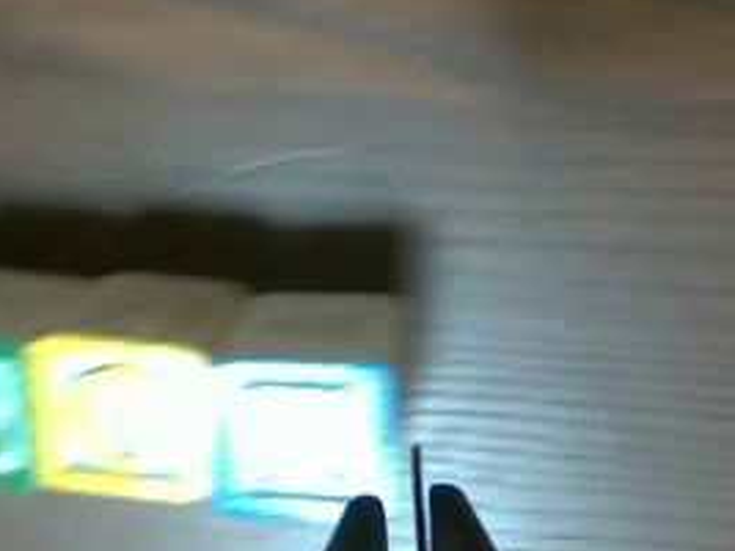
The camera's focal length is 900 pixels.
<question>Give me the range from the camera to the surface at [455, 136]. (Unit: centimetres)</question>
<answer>~16.0 cm.</answer>
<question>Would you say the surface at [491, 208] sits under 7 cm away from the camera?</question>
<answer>Nope.</answer>
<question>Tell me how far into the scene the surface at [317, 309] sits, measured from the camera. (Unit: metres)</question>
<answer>~0.167 m.</answer>
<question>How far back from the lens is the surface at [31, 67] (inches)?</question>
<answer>~6.6 in.</answer>
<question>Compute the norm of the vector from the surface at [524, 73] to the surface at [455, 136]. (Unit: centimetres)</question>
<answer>~1.6 cm.</answer>
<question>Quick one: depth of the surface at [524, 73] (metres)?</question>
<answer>~0.155 m.</answer>
